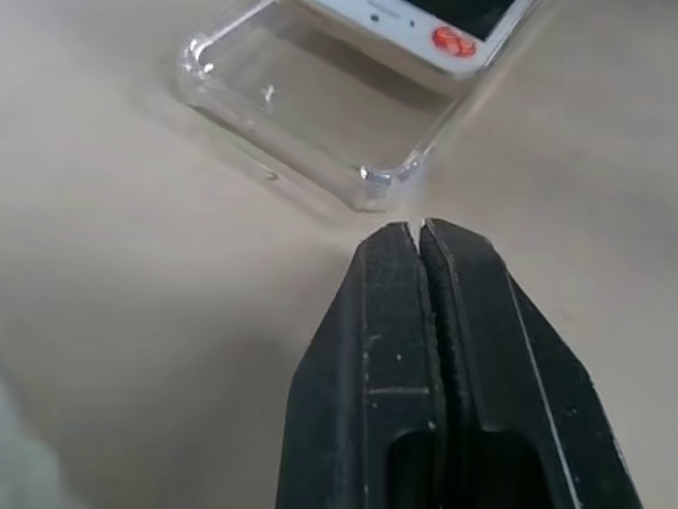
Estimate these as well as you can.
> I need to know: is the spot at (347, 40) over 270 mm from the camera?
No
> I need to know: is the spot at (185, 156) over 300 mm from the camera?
No
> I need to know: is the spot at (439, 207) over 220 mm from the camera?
No
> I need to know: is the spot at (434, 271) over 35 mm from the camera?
Yes
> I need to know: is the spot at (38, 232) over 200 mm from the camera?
No
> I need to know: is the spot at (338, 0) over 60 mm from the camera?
Yes
